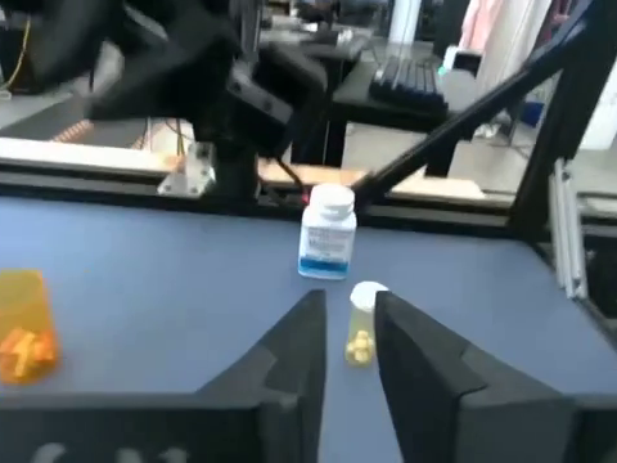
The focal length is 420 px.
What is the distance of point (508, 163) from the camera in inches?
130.87

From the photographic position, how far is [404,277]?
0.422 m

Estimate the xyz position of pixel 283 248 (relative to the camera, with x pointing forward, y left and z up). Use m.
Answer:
(0.446, 0.027, -0.019)

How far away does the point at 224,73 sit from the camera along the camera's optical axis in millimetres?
223

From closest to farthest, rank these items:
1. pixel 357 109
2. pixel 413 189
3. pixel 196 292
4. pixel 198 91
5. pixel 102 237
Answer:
pixel 198 91, pixel 196 292, pixel 102 237, pixel 413 189, pixel 357 109

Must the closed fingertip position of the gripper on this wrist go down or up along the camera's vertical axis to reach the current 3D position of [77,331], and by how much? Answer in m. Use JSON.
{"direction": "down", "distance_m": 0.056}

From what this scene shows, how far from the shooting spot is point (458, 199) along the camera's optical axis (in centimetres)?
56.3

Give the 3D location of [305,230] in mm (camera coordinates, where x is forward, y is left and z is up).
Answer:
(386, 3, 1)

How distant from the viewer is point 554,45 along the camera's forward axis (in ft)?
1.353

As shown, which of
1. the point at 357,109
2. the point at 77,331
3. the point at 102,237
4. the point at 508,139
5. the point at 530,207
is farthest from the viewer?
the point at 508,139

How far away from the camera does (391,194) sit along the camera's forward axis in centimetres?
55.0

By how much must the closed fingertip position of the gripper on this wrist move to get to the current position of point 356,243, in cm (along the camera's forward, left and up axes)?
(36.0, -4.3, 0.6)

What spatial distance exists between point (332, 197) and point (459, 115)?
0.187 m

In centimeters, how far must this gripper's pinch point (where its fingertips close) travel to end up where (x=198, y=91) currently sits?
16.3

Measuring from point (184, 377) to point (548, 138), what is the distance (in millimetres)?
442

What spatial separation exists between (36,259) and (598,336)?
1.713 ft

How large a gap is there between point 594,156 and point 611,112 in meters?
0.396

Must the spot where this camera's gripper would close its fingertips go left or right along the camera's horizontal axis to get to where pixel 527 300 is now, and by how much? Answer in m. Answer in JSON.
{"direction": "right", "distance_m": 0.205}

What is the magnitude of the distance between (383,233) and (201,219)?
0.215 meters

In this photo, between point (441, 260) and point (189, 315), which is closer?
point (189, 315)

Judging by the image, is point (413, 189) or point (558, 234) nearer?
point (558, 234)

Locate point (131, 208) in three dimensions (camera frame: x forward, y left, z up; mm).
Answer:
(491, 208, 26)

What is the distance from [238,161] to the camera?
480mm

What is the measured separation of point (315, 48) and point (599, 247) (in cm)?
60.0

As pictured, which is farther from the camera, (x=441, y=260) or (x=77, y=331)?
(x=441, y=260)

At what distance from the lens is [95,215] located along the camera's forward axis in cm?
46.8

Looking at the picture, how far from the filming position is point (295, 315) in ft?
0.287
